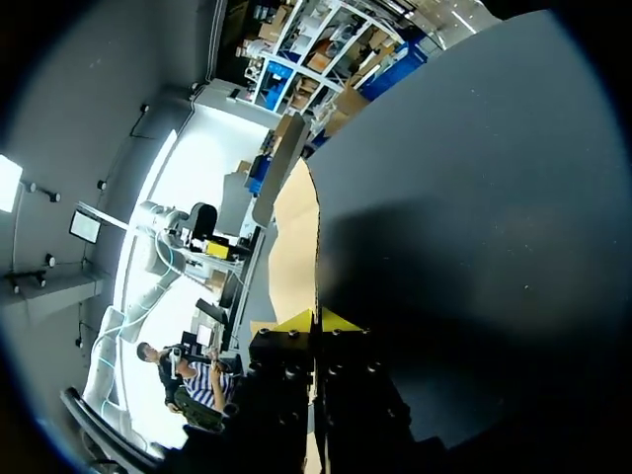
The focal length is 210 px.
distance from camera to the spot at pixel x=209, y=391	1.079 m.
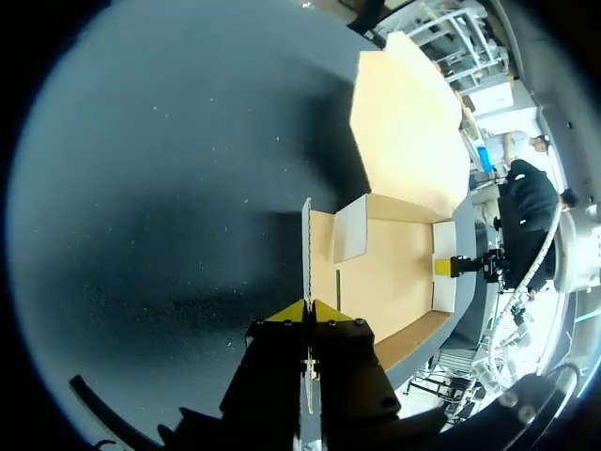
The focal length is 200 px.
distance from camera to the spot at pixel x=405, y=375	0.223 m.
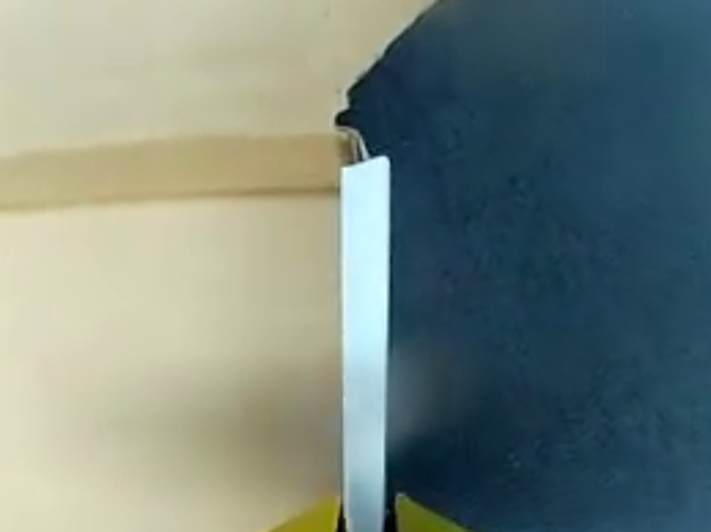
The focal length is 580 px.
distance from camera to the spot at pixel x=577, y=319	0.108 m.
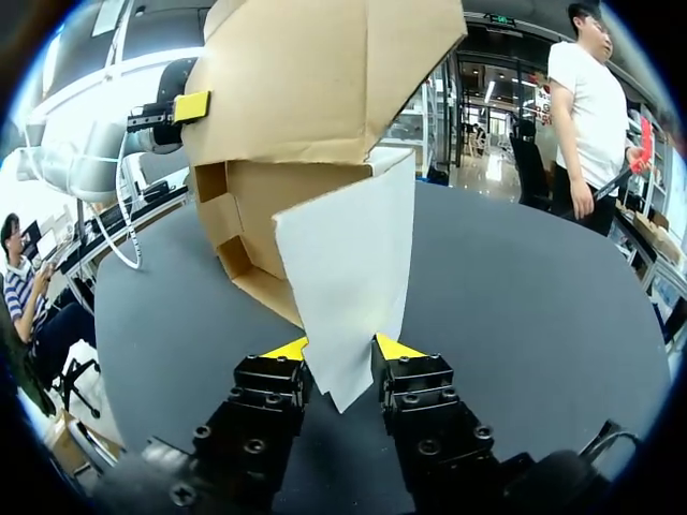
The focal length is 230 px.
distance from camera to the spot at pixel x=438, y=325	0.172 m.
